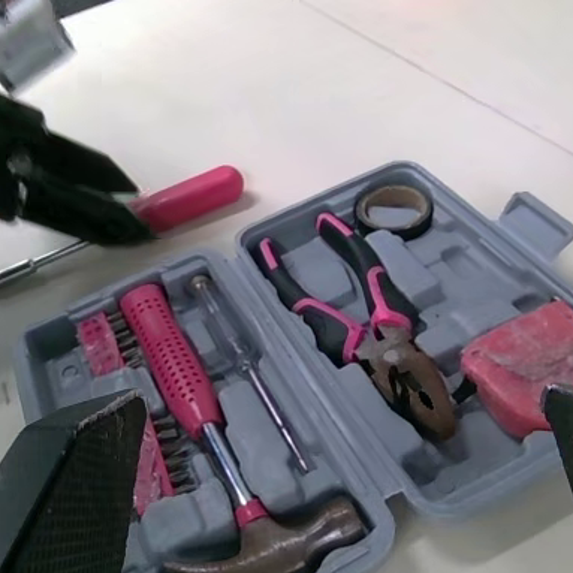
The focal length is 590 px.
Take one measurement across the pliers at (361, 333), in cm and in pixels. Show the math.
Real span ≈ 4.7 cm
Edges: (330, 358), (405, 299)
Span in pixels = sqrt((405 - 330)^2 + (358 - 299)^2) = 95 px
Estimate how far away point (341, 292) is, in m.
0.301
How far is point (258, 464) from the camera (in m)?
0.239
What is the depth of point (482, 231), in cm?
30.5
